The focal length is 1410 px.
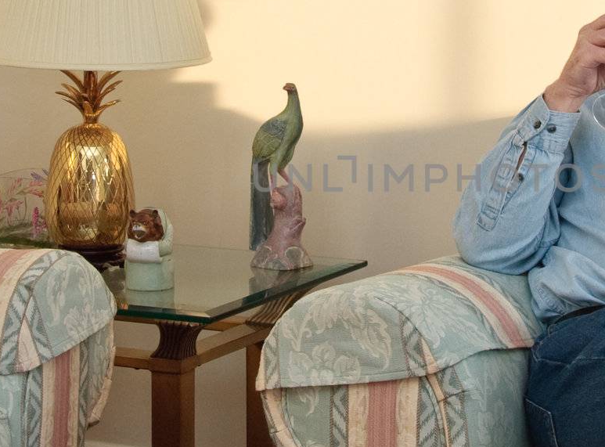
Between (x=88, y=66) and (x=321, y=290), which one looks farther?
(x=88, y=66)

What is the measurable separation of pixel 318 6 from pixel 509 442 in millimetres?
1170

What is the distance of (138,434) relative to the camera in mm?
2914

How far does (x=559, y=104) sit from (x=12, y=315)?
781mm

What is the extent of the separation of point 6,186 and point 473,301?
1.16 metres

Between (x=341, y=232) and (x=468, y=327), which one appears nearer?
(x=468, y=327)

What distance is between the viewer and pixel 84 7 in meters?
2.39

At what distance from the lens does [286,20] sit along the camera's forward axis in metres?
2.69

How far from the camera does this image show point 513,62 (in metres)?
2.51

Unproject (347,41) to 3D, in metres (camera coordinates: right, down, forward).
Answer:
(0.08, -0.34, 2.64)

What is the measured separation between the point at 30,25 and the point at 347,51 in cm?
59

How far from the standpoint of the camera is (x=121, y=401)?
2.91m

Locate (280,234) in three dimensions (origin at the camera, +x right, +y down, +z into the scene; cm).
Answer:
(-4, 2, 241)

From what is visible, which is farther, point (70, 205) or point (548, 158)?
point (70, 205)

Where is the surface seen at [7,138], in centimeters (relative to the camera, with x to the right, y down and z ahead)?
(-61, -18, 299)

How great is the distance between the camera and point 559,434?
1.70m

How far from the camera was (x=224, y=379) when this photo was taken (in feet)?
9.18

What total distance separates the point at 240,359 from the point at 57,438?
2.74 feet

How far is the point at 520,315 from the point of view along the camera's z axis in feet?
6.06

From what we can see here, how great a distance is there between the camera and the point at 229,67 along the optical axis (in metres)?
2.75

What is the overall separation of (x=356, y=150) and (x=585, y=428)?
1.09 meters
